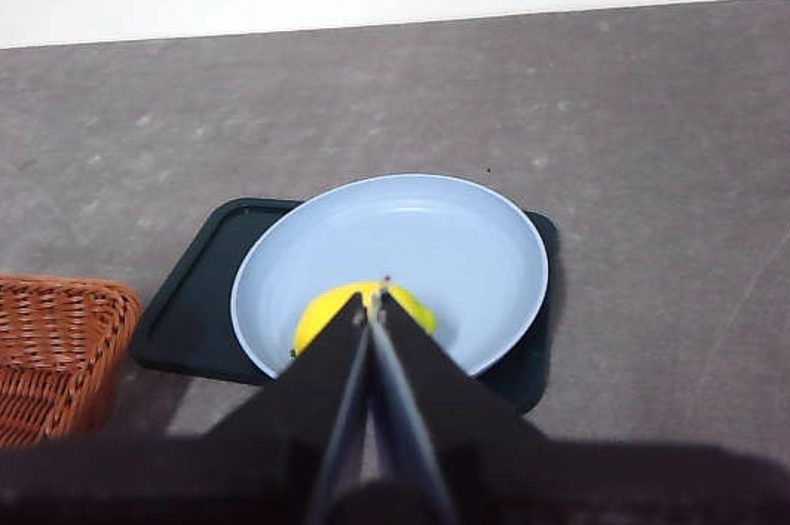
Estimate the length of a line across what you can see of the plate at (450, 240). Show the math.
Real size ≈ 19.9 cm
Edge pixels: (236, 275), (546, 273)
Size in pixels = sqrt((546 - 236)^2 + (275 - 273)^2) = 310 px
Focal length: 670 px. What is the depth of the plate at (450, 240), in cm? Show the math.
Distance = focal length * real size / size in pixels = 670 * 19.9 / 310 = 43.0 cm
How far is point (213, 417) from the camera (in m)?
0.399
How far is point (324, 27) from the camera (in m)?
0.834
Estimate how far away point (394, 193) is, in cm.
49.9
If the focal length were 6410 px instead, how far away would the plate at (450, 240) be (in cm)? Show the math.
Distance = focal length * real size / size in pixels = 6410 * 19.9 / 310 = 411.5 cm
